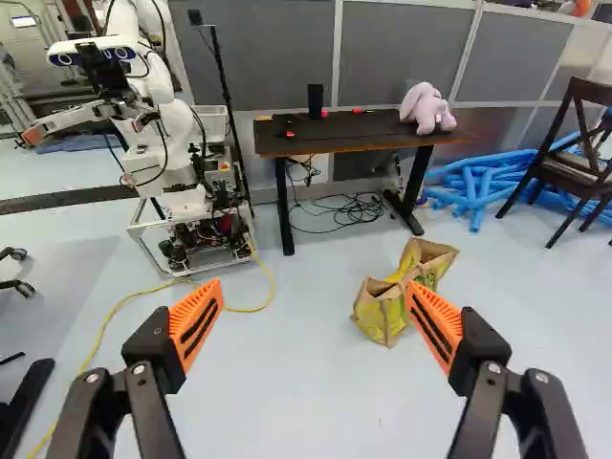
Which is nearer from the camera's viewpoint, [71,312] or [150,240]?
[71,312]

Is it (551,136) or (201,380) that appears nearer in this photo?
(201,380)

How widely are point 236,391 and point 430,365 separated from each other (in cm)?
76.8

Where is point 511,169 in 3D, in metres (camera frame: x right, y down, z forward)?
(1.687, -0.600, 1.930)

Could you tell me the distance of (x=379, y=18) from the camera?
118.4 centimetres

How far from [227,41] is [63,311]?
157.4cm

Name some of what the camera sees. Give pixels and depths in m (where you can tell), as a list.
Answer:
- yellow cable [122,302]
- pink plush toy [427,107]: 1.083 m
- dark-topped table [339,137]: 1.081 m

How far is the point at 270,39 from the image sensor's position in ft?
3.799

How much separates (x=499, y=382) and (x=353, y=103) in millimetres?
1637

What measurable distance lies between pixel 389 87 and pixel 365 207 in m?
0.793

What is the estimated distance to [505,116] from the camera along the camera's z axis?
5.716 ft

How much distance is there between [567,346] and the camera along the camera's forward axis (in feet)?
3.163

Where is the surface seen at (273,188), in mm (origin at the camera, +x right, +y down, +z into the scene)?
(-315, -382, 1722)

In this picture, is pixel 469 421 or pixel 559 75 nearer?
pixel 469 421

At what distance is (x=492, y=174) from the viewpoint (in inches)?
73.31

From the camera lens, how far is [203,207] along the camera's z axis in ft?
3.319

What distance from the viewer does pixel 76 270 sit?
1.285 metres

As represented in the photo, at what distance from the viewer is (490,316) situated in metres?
1.085
